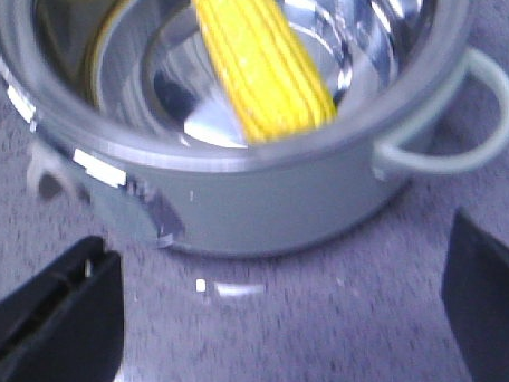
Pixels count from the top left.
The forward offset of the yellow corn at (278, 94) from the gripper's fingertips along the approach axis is 164 mm.
